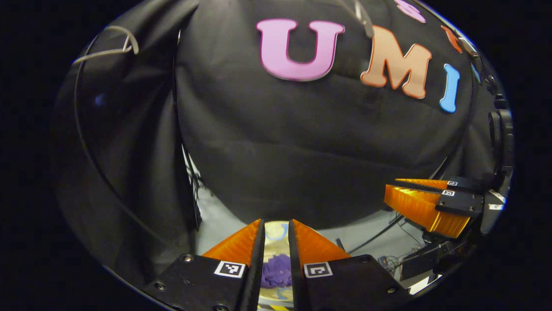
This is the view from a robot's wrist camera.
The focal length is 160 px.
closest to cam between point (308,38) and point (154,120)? point (308,38)
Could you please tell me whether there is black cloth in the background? Yes, there is.
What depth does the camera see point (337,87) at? roughly 18.2 inches
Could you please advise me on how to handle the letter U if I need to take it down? Hold it by its edges and ease it off the cloth gently.
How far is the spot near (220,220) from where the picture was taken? roughly 29.4 inches
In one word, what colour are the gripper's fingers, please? Orange
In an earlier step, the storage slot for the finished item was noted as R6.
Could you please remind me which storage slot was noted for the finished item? The storage slot noted was R6.
